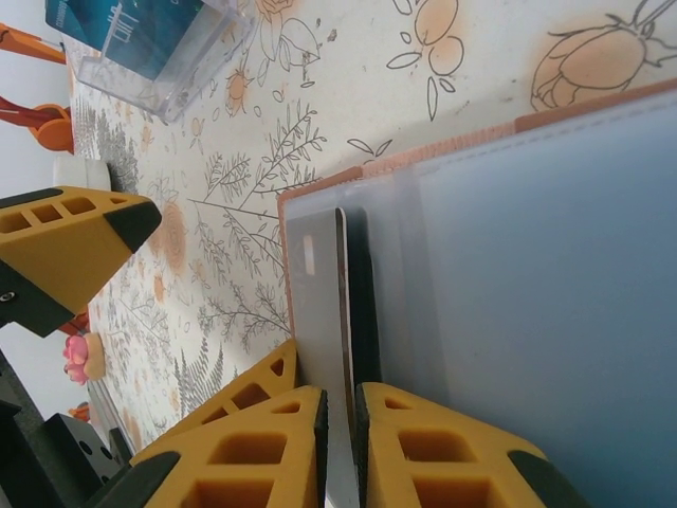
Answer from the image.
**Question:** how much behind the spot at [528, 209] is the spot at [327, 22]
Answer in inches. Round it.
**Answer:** 2 inches

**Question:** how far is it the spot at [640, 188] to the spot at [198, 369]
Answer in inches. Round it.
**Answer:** 10 inches

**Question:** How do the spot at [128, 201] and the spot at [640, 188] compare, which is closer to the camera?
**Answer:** the spot at [640, 188]

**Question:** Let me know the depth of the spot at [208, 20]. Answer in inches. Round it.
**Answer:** 7 inches

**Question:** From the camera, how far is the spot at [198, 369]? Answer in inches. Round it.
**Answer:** 10 inches

